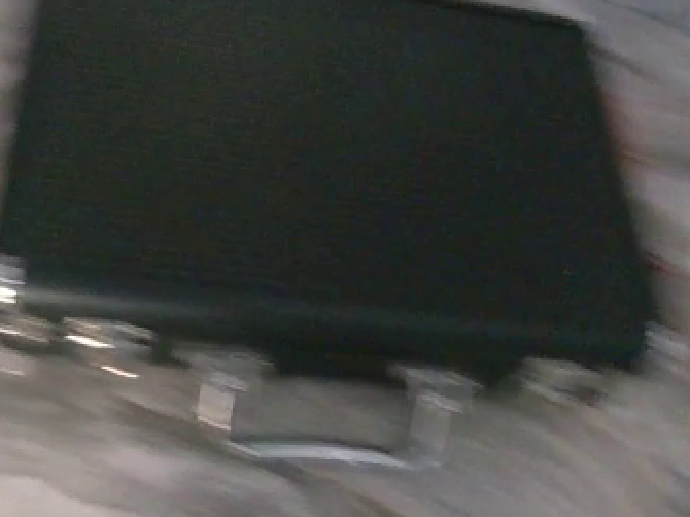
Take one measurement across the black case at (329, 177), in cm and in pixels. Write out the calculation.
Real span ~ 28.0 cm
Opposite edges: (15, 121), (636, 232)
Span in the image = sqrt((636 - 15)**2 + (232 - 121)**2) = 631 px
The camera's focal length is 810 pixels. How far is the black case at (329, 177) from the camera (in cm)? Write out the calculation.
Distance from the camera = focal length * real span / span in the image = 810 * 28.0 / 631 = 35.9 cm
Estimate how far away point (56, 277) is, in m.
0.303
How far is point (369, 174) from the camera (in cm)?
35.5
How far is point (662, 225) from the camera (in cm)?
47.1
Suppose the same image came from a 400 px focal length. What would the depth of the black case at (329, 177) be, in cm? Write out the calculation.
Distance from the camera = focal length * real span / span in the image = 400 * 28.0 / 631 = 17.7 cm
